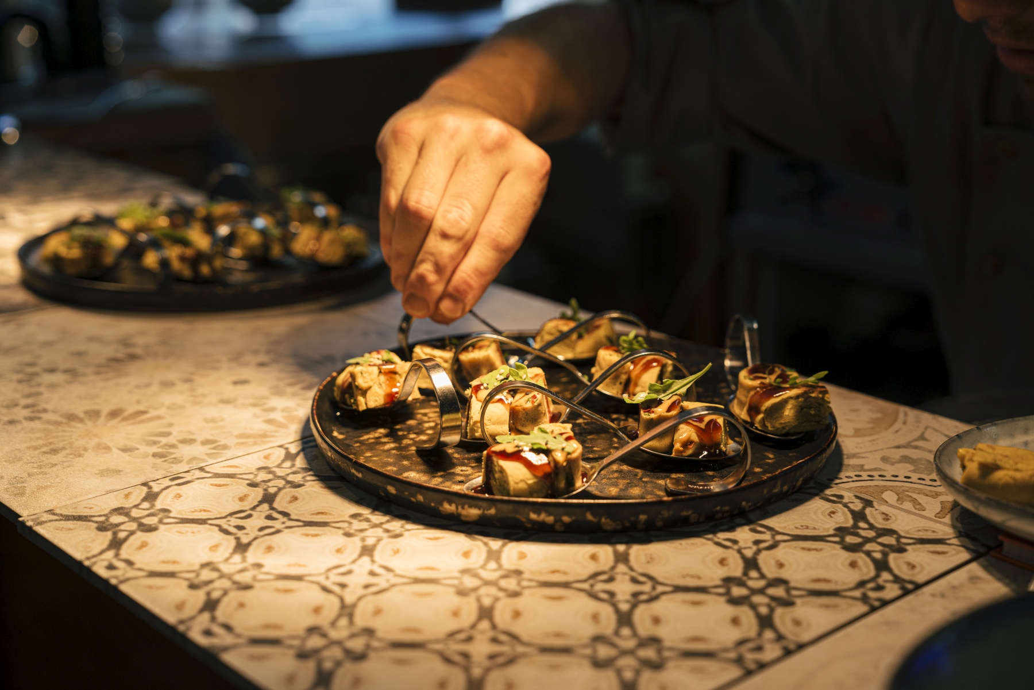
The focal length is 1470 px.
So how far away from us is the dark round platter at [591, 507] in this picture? 29.3 in
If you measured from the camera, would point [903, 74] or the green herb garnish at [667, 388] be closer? the green herb garnish at [667, 388]
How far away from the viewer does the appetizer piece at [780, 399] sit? 31.8 in
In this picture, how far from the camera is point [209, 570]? 28.9 in
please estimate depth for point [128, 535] 30.2 in
